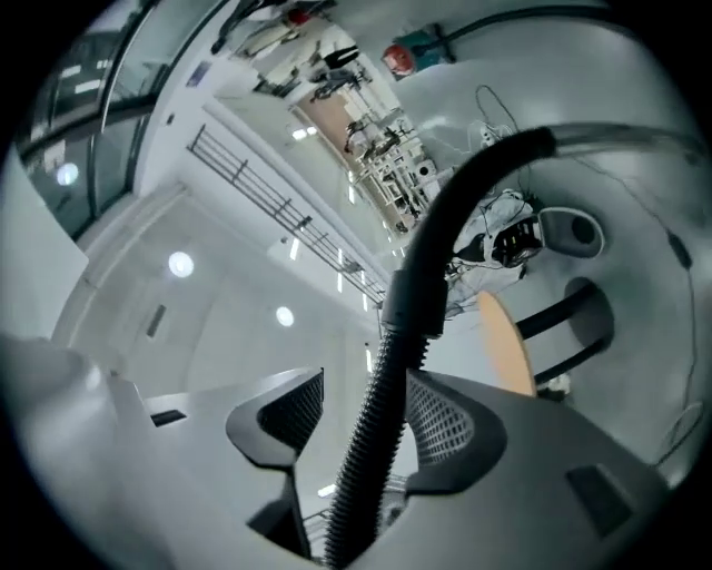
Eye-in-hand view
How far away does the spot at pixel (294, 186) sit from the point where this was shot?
About 306 centimeters.
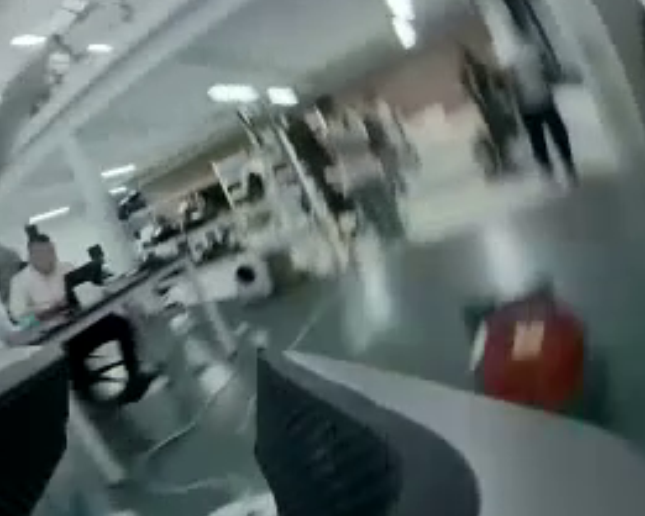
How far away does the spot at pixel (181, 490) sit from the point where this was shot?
About 137 centimeters.
